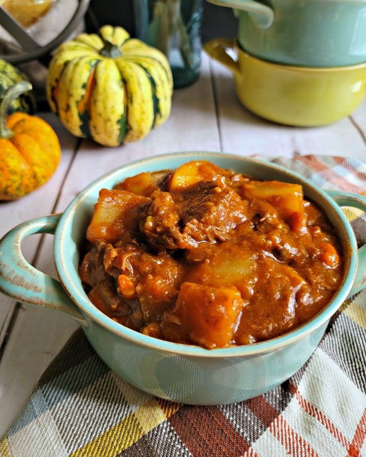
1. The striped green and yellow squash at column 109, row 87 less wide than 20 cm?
Yes.
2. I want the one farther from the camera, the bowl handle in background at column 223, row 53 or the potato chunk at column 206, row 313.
bowl handle in background
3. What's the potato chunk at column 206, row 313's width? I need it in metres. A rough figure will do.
0.03
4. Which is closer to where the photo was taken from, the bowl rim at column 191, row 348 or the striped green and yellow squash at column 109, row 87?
bowl rim
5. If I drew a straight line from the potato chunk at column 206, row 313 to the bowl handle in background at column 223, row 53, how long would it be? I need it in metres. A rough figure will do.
0.32
